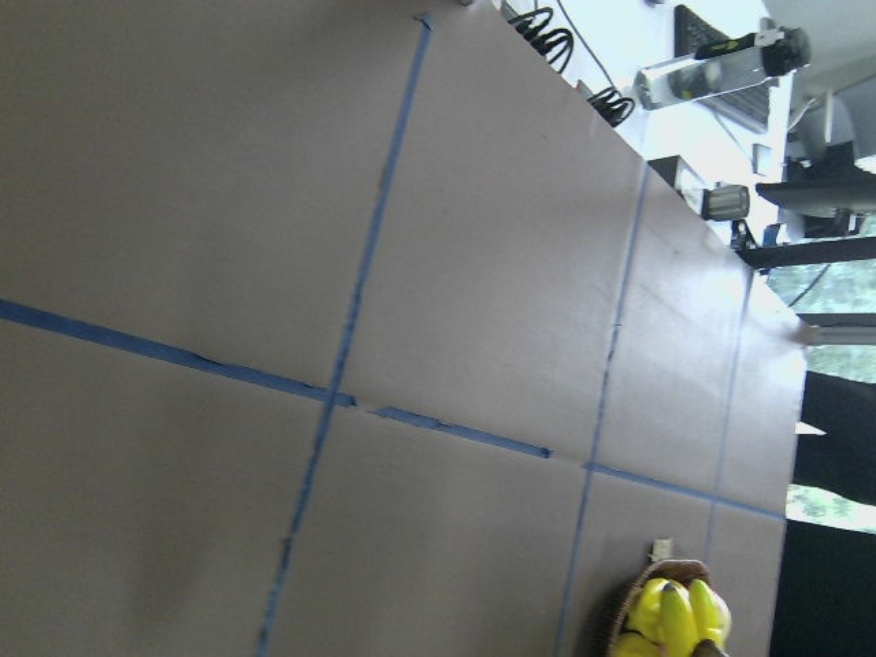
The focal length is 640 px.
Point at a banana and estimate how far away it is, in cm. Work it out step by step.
Position in the image: (676, 615)
Edge pixels: (660, 623), (692, 617)
Size in pixels = √((692 − 660)² + (623 − 617)²) = 33 px
True size ≈ 4.0 cm
Distance from the camera = focal length × true size / size in pixels = 640 × 4.0 / 33 = 77.6 cm
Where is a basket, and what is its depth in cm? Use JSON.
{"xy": [682, 571], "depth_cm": 86.8}
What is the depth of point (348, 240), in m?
0.496
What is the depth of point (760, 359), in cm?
116.6
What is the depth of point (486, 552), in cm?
62.0
